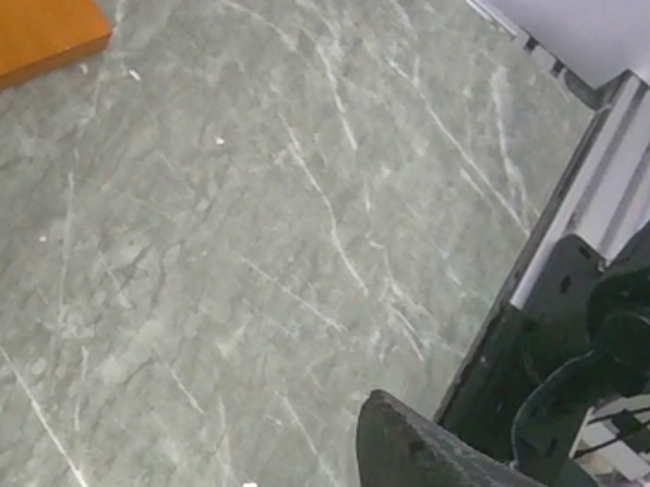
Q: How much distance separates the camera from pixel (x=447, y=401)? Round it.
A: Approximately 20 inches.
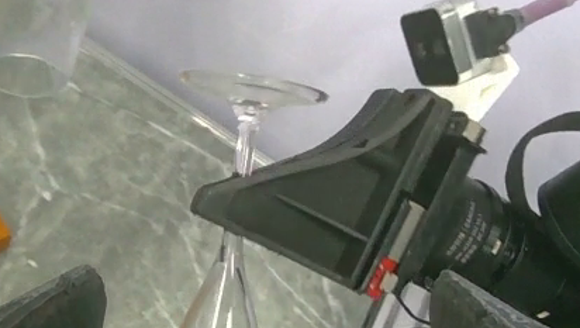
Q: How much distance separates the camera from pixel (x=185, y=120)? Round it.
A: Approximately 28 inches.
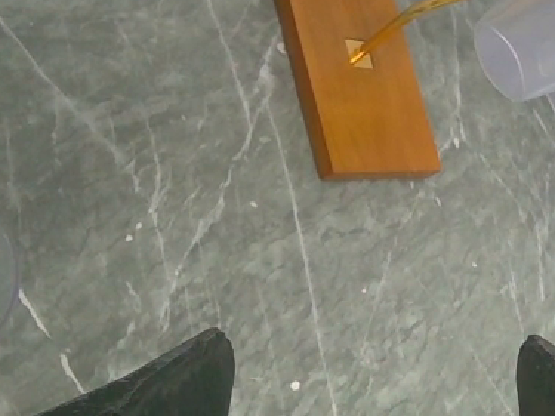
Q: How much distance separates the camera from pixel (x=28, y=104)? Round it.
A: Approximately 16 inches.
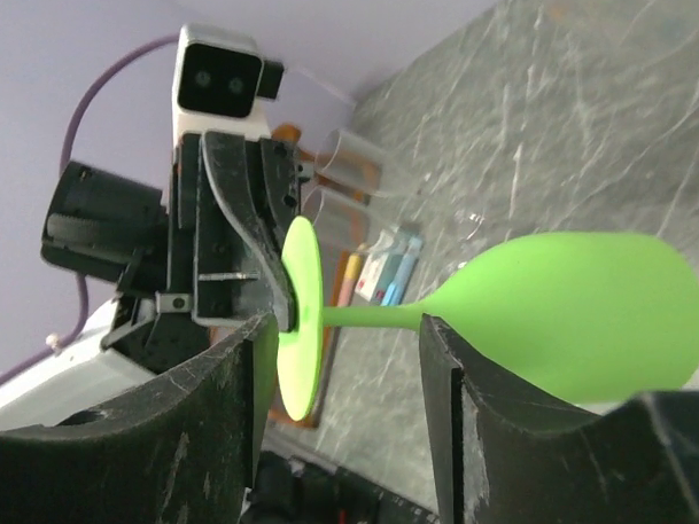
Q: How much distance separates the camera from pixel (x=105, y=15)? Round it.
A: Approximately 35 inches.
